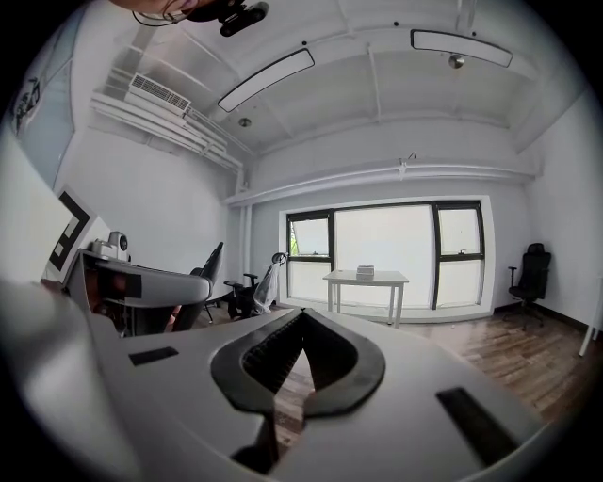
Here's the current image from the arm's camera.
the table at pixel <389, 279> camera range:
1.32 meters.
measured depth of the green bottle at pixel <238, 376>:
No green bottle in view.
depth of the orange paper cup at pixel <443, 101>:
Not found.
